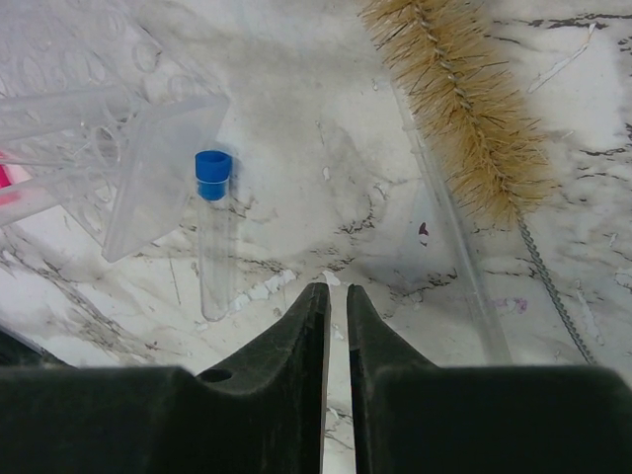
What's the distance from my viewpoint to the bristly brush at <470, 99> (centimeters)? A rough figure will do. Use a full sentence. Answer: Relative to the camera, the bristly brush at <470, 99> sits at a depth of 11 cm.
Tell me the distance from the camera to the spot at <207, 143>. Answer in centimeters. A rough figure will do. Use a full sentence. Answer: Measured from the camera, the spot at <207, 143> is 17 cm away.
quick check: the spot at <216, 78> or the spot at <36, 260> closer to cam? Use a full sentence. Answer: Between the spot at <216, 78> and the spot at <36, 260>, the lens is nearest to the spot at <216, 78>.
Which is the more faraway one, the spot at <306, 254> or the spot at <596, 332>? Use a full sentence. Answer: Out of the spot at <306, 254> and the spot at <596, 332>, the one further from the camera is the spot at <306, 254>.
